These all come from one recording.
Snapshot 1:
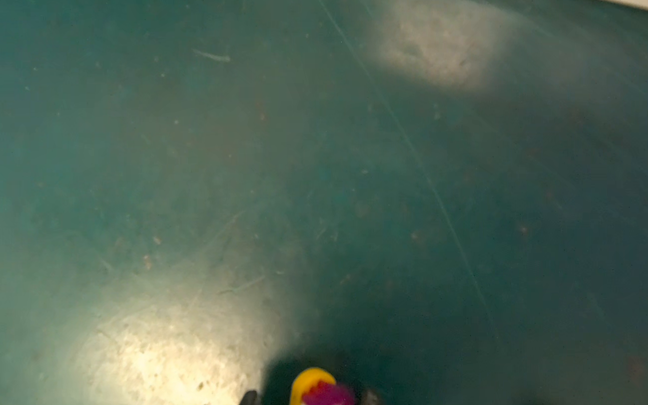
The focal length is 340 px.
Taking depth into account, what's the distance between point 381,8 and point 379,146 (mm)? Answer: 41 mm
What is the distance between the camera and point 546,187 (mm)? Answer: 102 mm
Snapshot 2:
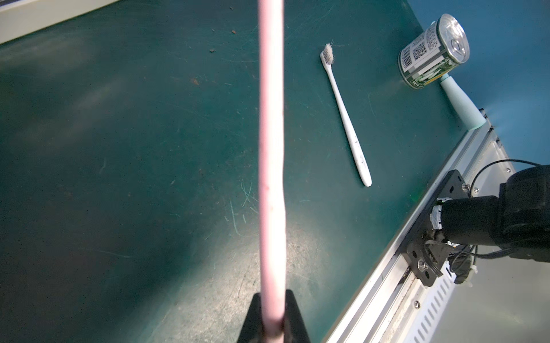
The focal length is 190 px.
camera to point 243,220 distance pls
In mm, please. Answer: 191 mm
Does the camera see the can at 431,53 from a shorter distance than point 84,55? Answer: no
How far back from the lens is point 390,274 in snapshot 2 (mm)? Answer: 254 mm
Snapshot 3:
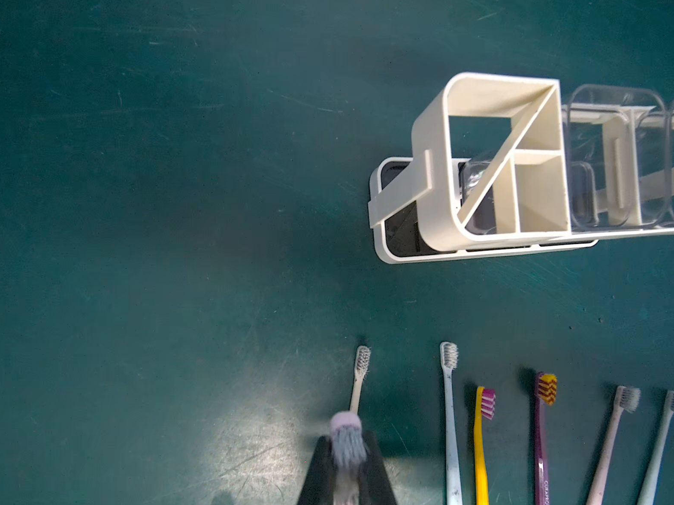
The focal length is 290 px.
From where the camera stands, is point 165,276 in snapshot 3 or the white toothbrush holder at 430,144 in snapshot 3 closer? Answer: the white toothbrush holder at 430,144 in snapshot 3
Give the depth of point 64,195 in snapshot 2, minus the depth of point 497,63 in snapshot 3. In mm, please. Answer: -146 mm
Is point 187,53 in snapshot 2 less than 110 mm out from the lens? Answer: no
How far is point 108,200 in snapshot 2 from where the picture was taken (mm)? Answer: 153 mm
